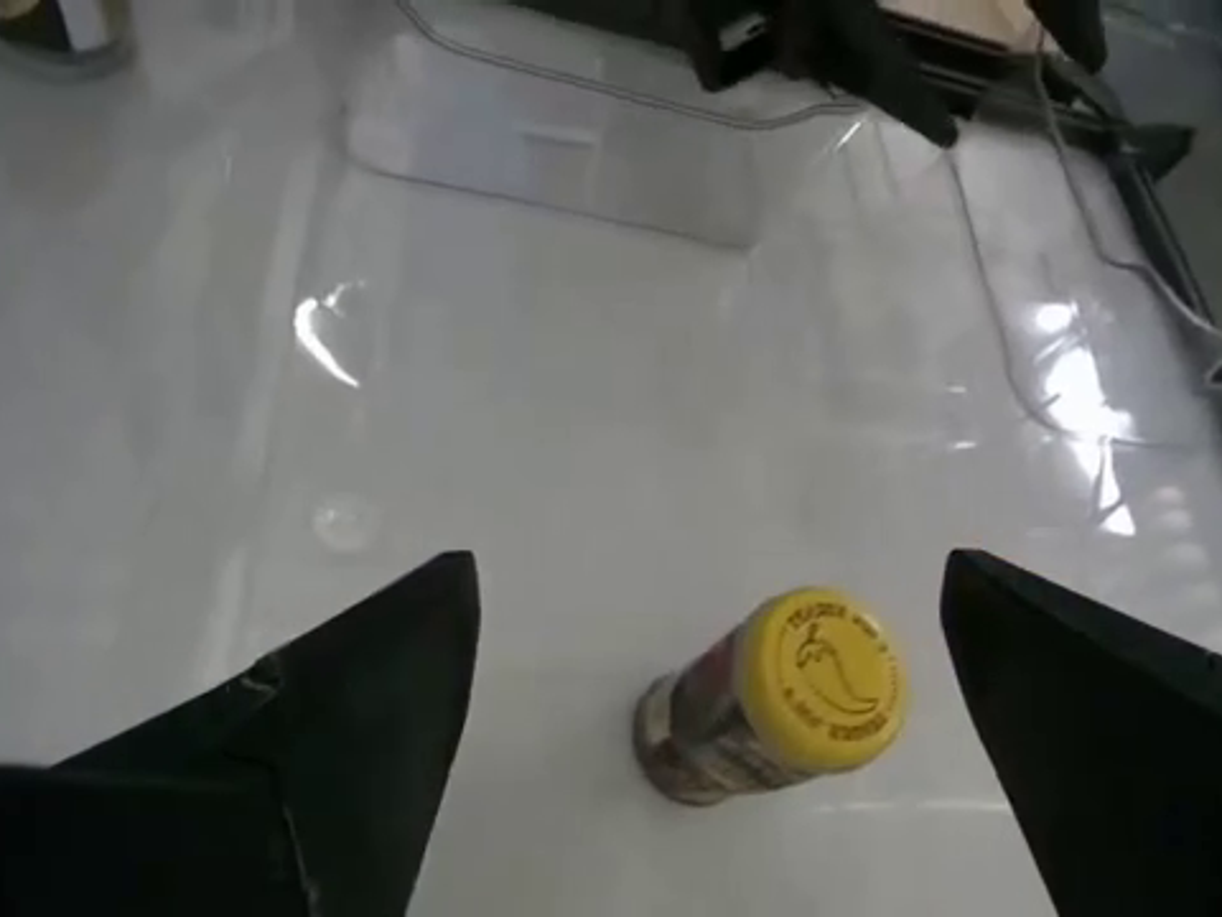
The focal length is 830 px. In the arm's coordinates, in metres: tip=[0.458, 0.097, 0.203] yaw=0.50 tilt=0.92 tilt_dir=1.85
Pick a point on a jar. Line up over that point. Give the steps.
Jar: pixel (798, 694)
Where the gripper would land: (509, 809)
Gap right in the image: about 0.060 m
Gap up in the image: about 0.018 m
Image right, in the arm's axes = (cos(yaw), sin(yaw)) = (cos(0.50), sin(0.50)) = (0.878, 0.479)
Image up, in the arm's axes = (-sin(yaw), cos(yaw)) = (-0.479, 0.878)
Move = gap right * image right + gap up * image up = 0.060 * (0.878, 0.479) + 0.018 * (-0.479, 0.878) = (0.044, 0.045) m
Goal = tip + move = (0.458, 0.097) + (0.044, 0.045) = (0.502, 0.142) m
Length of the move = sqrt(0.044^2 + 0.045^2) = 0.063 m
Lined up before moving (within 0.02 m)? 0.063 >= 0.02, so no
